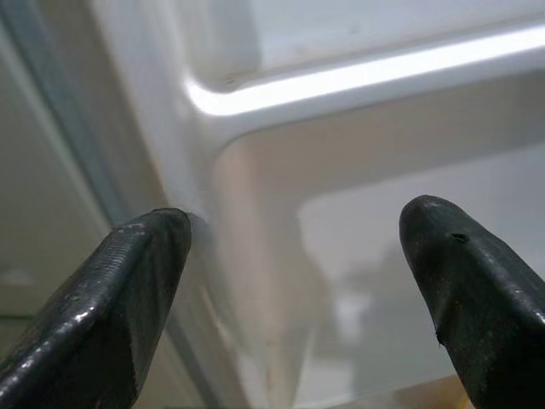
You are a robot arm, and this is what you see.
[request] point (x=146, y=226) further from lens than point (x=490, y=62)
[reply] No.
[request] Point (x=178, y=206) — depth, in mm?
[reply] 117
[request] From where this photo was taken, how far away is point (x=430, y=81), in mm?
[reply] 103
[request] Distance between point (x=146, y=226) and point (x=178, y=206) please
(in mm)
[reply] 38
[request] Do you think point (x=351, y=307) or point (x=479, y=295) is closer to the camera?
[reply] point (x=479, y=295)
